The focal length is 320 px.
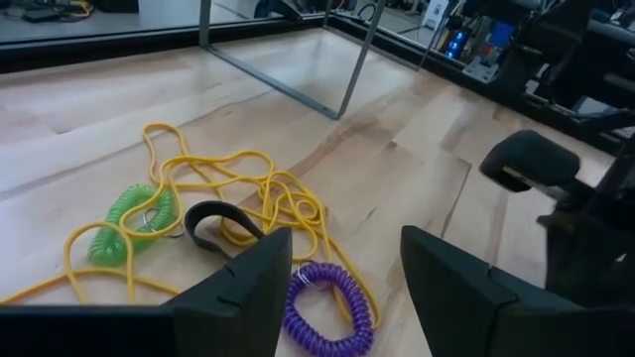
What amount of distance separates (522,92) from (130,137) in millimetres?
591

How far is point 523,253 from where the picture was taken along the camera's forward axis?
0.260m

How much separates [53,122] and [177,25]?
21.9 cm

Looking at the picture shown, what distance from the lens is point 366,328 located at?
164mm

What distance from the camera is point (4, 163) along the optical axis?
0.193m

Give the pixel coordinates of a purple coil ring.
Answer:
(327, 309)

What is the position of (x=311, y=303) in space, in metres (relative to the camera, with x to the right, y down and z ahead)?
(-0.005, 0.066, 0.175)

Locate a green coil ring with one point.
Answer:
(107,244)

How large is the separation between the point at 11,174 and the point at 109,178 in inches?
1.96

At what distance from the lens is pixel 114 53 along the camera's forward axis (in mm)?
331

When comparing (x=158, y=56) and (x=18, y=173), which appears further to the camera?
(x=158, y=56)

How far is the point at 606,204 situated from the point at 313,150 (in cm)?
20.9

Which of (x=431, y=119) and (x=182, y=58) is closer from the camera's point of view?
(x=182, y=58)

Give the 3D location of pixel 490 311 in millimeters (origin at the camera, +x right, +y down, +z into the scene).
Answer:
(33, 25, 62)

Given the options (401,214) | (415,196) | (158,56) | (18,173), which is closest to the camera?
(18,173)

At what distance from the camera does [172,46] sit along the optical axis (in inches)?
14.89

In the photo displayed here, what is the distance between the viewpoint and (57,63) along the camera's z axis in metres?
0.290

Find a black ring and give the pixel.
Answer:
(214, 223)

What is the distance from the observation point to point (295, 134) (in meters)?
0.307

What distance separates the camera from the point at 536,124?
1.730ft
